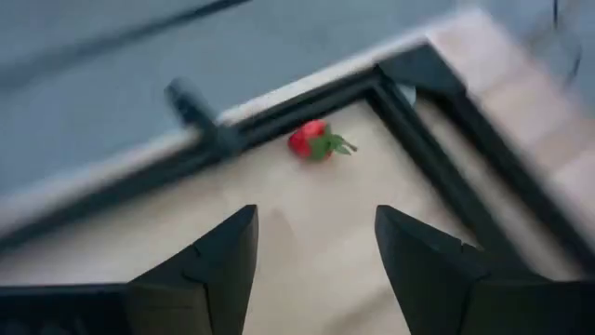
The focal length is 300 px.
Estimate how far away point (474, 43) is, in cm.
31.5
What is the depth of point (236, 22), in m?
1.50
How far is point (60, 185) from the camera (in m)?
0.22
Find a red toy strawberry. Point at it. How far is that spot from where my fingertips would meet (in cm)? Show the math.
Where the fingertips would meet: at (326, 218), depth ≈ 10.9 cm
Red toy strawberry: at (314, 142), depth ≈ 22.5 cm
Ahead = object depth − fingertip depth = 22.5 − 10.9 = 11.6 cm
Right of the fingertips ≈ 0.3 cm
Down from the fingertips ≈ -3.7 cm
Straight-line distance = √(ahead² + right² + down²) = √(11.6² + 0.3² + (-3.7)²) = 12.2 cm
